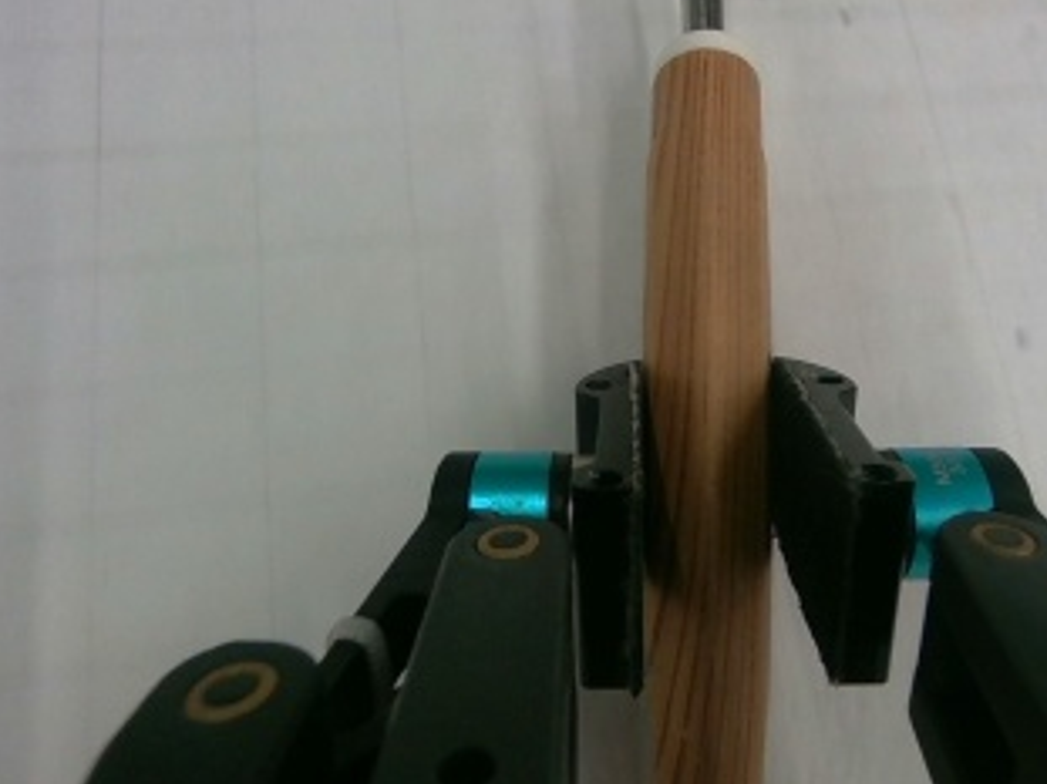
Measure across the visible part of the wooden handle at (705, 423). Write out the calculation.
Real size ≈ 1.3 cm
Opposite edges: (654, 423), (765, 423)
Apparent size = 765 - 654 = 111 px
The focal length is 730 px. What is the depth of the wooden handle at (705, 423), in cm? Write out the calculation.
Depth = focal length * real size / apparent size = 730 * 1.3 / 111 = 8.5 cm
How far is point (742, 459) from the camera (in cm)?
8.3
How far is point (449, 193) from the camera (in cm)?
11.8
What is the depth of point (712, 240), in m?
0.086
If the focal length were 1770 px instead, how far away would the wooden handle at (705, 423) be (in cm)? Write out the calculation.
Depth = focal length * real size / apparent size = 1770 * 1.3 / 111 = 20.7 cm
